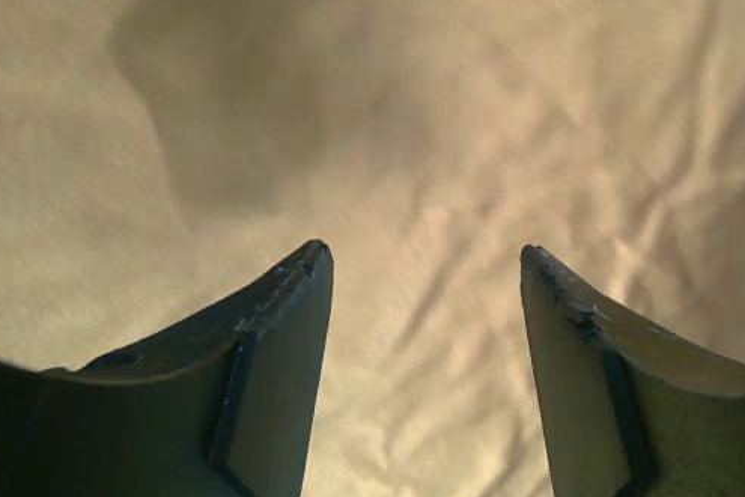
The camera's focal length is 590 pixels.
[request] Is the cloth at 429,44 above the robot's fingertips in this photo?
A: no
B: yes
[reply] B
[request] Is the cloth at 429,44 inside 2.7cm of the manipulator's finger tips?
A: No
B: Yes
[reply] A
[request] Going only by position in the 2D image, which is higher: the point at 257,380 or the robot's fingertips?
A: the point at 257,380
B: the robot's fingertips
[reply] B
